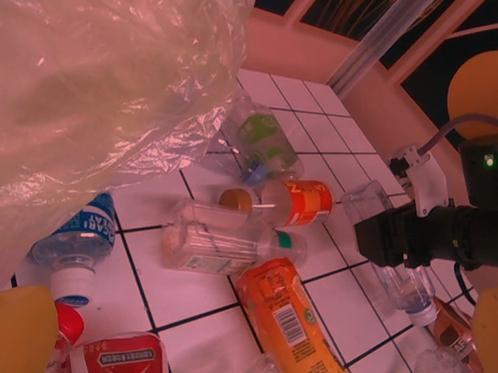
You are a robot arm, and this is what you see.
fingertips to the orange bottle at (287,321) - 31.6 centimeters.
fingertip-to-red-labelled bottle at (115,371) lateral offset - Left by 9.2 centimeters.
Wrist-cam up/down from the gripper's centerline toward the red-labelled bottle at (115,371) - Down.
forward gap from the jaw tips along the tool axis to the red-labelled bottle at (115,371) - 10.8 centimeters.
